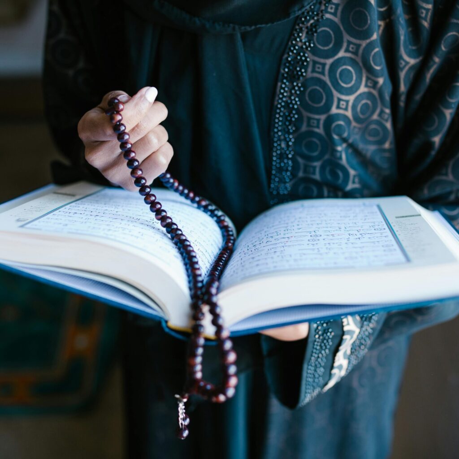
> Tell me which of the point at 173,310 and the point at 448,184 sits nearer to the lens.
point at 173,310
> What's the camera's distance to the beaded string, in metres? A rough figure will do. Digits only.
0.56
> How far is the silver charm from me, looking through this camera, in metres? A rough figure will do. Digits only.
0.60
